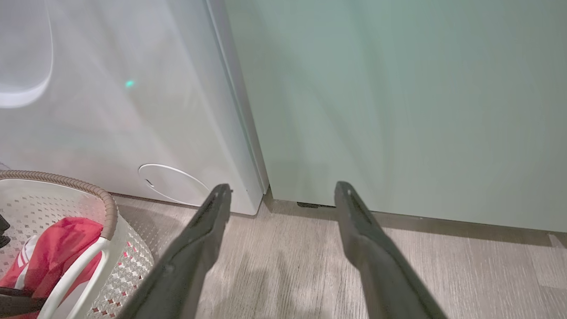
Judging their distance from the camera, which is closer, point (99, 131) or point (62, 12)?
point (62, 12)

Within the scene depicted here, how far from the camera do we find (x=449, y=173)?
243 millimetres

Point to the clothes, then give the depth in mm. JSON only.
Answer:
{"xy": [60, 243], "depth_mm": 364}

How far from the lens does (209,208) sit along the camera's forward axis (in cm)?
8.8

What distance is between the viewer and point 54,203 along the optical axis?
0.381 meters

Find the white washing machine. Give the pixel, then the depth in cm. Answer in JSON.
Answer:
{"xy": [102, 91], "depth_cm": 23.6}

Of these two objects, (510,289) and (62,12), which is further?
(510,289)

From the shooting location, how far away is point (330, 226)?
413mm

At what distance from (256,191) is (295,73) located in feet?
0.764

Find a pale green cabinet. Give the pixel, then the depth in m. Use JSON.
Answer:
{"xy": [417, 91], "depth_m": 0.179}

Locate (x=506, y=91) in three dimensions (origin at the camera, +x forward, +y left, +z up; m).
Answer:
(0.166, -0.148, 0.045)

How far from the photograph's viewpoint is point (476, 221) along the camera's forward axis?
0.306 metres

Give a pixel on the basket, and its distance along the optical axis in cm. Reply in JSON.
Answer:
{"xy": [50, 176], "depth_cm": 33.9}

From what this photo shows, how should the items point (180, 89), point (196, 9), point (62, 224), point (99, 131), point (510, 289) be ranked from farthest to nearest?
point (62, 224)
point (510, 289)
point (99, 131)
point (180, 89)
point (196, 9)

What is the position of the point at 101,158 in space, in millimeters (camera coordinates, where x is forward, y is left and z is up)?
(357, 260, 0)

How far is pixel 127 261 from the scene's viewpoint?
32.0 centimetres

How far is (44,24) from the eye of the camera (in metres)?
0.186

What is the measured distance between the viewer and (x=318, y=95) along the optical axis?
19.9 cm

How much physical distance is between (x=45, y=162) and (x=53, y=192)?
0.098 meters

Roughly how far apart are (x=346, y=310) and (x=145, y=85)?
0.352m

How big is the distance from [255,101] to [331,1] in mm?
98
